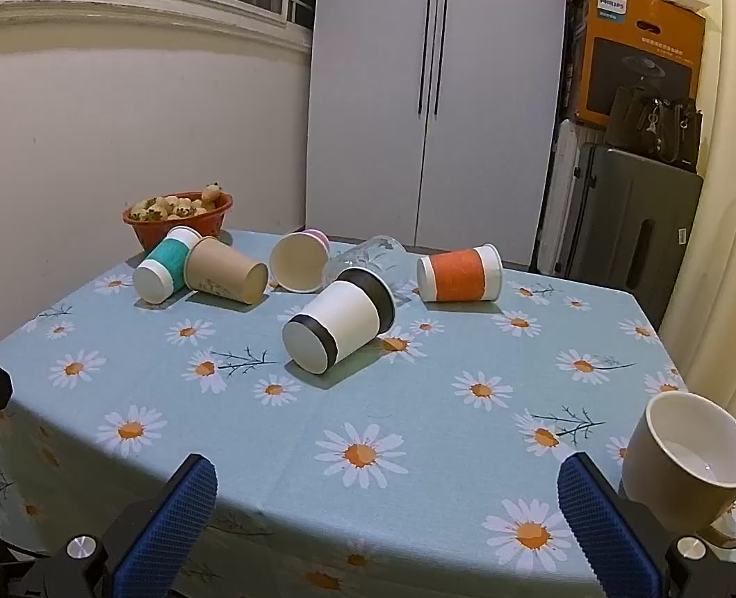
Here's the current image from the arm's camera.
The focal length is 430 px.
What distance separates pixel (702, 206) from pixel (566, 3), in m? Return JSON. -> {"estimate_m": 0.9}
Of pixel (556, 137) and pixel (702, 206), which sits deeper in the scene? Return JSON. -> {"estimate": "pixel (556, 137)"}
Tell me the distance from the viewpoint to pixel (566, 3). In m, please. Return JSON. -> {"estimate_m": 1.2}
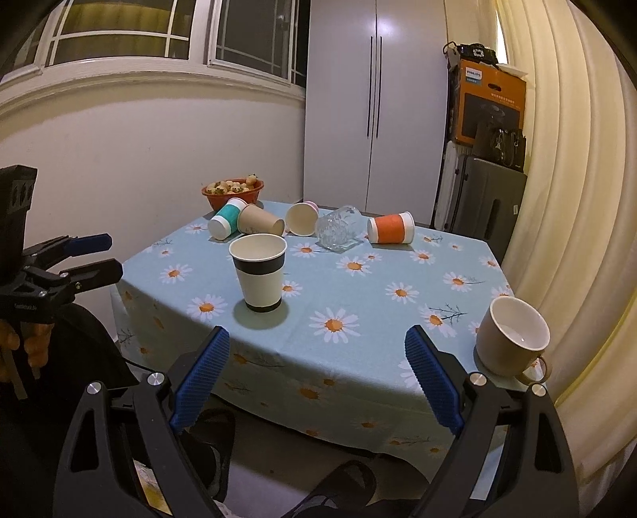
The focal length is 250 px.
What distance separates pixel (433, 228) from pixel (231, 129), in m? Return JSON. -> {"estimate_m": 1.5}
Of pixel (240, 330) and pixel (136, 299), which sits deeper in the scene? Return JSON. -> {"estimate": "pixel (136, 299)"}
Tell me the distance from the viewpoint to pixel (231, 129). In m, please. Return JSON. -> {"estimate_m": 1.0}
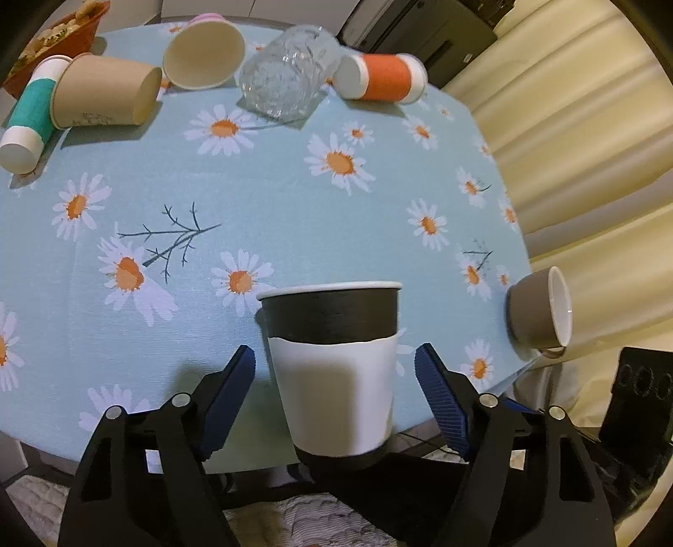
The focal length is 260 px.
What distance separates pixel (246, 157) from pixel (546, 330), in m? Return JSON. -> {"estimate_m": 0.3}
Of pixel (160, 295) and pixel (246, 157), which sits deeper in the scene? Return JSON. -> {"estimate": "pixel (246, 157)"}
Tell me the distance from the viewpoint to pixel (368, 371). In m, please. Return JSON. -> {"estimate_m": 0.1}
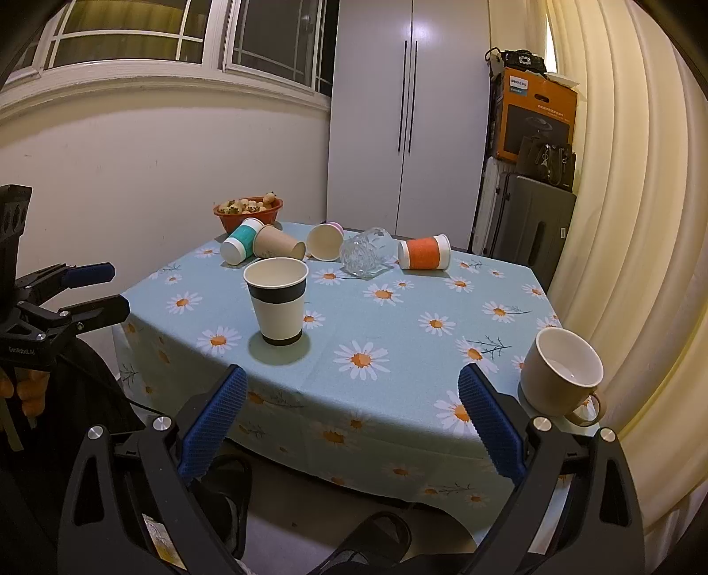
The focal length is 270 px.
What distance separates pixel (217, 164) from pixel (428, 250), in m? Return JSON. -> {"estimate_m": 0.8}
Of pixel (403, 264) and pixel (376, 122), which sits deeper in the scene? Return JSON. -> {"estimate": "pixel (376, 122)"}
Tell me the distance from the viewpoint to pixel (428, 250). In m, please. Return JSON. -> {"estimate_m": 0.5}
